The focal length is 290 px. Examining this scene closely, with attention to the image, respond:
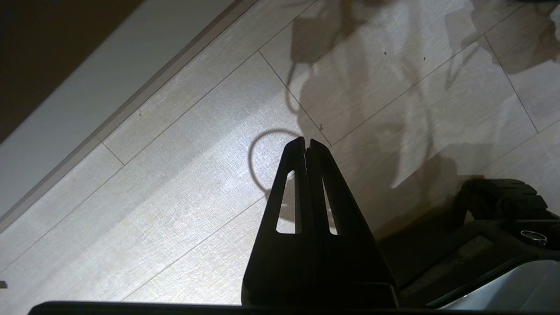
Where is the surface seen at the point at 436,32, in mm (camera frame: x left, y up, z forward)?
(-238, 194, 435)

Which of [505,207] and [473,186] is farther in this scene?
[473,186]

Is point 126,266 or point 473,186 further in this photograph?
point 126,266

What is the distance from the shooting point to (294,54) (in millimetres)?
447

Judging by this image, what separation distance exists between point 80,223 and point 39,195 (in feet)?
0.269

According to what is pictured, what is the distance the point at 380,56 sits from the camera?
446 mm

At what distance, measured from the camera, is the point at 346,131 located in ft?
1.573

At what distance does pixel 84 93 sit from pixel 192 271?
36.7cm

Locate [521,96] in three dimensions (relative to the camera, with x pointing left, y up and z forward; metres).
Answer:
(-0.390, 0.101, 0.459)

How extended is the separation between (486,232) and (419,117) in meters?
0.218

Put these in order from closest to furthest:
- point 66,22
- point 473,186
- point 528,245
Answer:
1. point 528,245
2. point 66,22
3. point 473,186

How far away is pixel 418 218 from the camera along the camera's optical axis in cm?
52.0

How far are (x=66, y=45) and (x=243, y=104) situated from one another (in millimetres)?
249

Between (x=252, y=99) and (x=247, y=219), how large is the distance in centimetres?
21.9

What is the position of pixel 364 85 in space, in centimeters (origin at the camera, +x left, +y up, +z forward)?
(-13.4, 11.9, 45.8)

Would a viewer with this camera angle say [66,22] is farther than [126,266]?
No

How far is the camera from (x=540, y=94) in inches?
18.02

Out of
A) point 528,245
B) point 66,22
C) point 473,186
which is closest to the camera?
point 528,245

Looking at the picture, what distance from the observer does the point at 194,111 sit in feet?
1.553

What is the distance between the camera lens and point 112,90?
39.3 centimetres

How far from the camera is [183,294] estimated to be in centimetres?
57.3

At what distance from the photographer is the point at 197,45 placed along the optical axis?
41.0 centimetres

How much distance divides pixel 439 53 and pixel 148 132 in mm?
490
